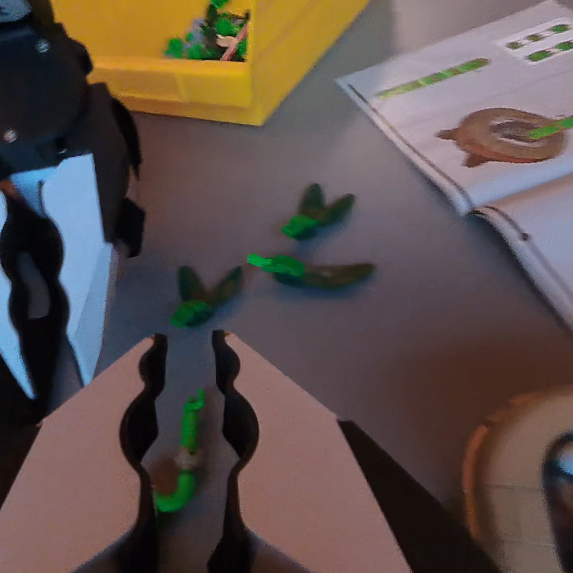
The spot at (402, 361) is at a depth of 231 mm.
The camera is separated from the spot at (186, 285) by 274 mm.
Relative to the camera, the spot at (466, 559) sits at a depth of 67 mm.
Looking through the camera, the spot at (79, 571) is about 53 mm away.
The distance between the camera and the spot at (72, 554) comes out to 55 mm.
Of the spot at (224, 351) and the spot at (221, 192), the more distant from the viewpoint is the spot at (221, 192).
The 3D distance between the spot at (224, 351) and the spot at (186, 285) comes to 162 mm.
